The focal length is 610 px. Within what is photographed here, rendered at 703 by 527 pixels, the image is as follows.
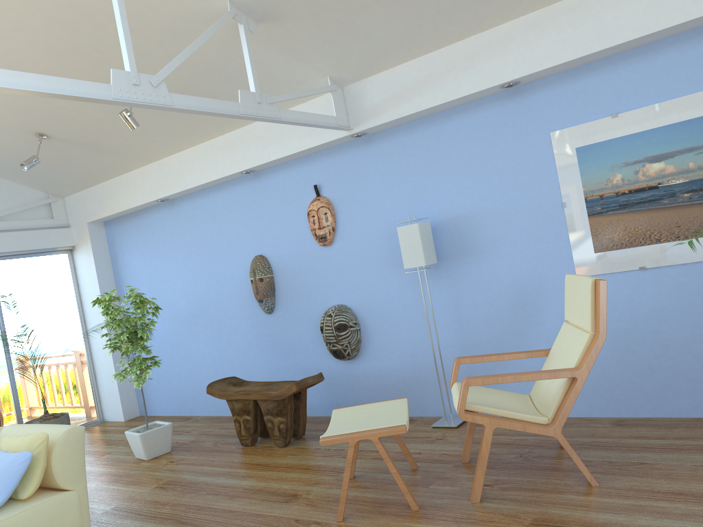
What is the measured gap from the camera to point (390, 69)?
168 inches

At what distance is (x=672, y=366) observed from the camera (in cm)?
363

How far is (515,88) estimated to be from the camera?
3.98m

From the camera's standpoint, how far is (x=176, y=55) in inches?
166

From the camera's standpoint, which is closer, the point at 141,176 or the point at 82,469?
the point at 82,469

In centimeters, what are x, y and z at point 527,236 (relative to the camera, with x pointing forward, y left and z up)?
(404, -117, 18)

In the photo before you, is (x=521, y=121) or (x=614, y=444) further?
(x=521, y=121)

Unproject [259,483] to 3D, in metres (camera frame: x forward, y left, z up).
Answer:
(3.85, 0.58, -1.39)

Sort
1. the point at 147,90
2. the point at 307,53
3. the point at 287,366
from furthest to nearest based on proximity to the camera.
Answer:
the point at 287,366 > the point at 307,53 > the point at 147,90

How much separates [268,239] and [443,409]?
2146 millimetres

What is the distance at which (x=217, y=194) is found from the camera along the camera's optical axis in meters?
5.69

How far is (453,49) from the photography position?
13.1 ft

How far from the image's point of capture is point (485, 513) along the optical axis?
285 centimetres

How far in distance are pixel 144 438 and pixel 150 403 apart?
191 cm

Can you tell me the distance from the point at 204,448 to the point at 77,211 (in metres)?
3.28

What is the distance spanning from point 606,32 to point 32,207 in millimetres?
5795

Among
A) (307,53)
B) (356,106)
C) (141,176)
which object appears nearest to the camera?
(307,53)

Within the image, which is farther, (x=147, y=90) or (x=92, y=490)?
(x=92, y=490)

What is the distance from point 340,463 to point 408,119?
95.2 inches

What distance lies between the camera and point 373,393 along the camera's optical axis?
16.1ft

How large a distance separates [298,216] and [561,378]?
8.97ft

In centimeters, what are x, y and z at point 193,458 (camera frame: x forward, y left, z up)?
(468, 121, -150)

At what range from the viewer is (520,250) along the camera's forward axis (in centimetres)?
408
